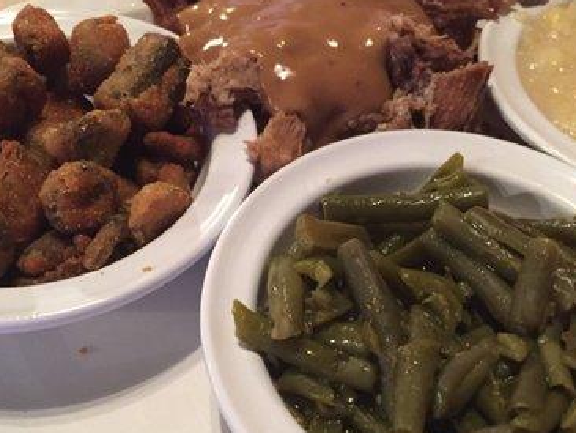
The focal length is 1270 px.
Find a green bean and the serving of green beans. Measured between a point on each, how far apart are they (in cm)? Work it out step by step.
Green bean: pixel (375, 307), depth: about 28.2 cm
Serving of green beans: pixel (466, 347), depth: about 27.9 cm
Gap in the image plane: about 2.2 cm
Depth gap = 28.2 - 27.9 = 0.3 cm
Total distance = sqrt(gap in the image plane^2 + depth gap^2) = sqrt(2.2^2 + 0.3^2) = 2.2 cm
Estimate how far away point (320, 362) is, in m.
0.280
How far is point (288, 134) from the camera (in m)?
0.341
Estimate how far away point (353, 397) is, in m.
0.281
